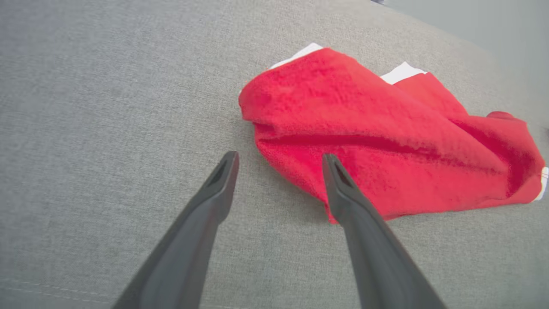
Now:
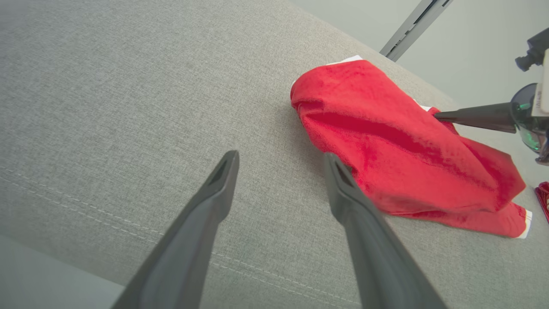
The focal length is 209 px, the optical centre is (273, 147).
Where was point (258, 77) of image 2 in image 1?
[205, 83]
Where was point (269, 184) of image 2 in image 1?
[237, 219]
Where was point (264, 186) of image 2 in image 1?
[232, 224]
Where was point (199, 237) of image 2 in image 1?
on the gripper
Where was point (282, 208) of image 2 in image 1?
[257, 243]
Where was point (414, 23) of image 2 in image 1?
out of view
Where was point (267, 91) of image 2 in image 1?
[219, 99]
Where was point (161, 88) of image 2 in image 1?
[87, 135]
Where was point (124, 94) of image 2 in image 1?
[46, 155]
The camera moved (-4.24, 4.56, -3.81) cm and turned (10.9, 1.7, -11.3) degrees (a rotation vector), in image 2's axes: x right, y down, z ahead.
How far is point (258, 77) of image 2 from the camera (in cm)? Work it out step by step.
Same point in image 1: (205, 83)
Lens distortion: small
Corrected for the turn = (205, 83) rotated by (-10.9, -1.7, 11.3) degrees = (211, 112)
Parallax in x = 211 - 258 = -47 px
Pixels from centre = 211 - 273 = -62 px
Depth = (focal length · move right - pixels from centre · move ahead) / parallax = (209 · (-4.24) - (-62) · (-3.81)) / (-47) = (-886.16 - 236.22) / (-47) = -1122.38 / (-47) = 23.9 cm
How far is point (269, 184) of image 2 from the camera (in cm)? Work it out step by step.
Same point in image 1: (237, 219)
Lens distortion: small
Corrected for the turn = (237, 219) rotated by (-10.9, -1.7, 11.3) degrees = (208, 257)
Parallax in y = 257 - 184 = 73 px
Pixels from centre = 257 - 147 = 110 px
Depth = (focal length · move down - pixels from centre · move ahead) / parallax = (209 · 4.56 - 110 · (-3.81)) / 73 = (953.04 - (-419.1)) / 73 = 1372.14 / 73 = 18.8 cm
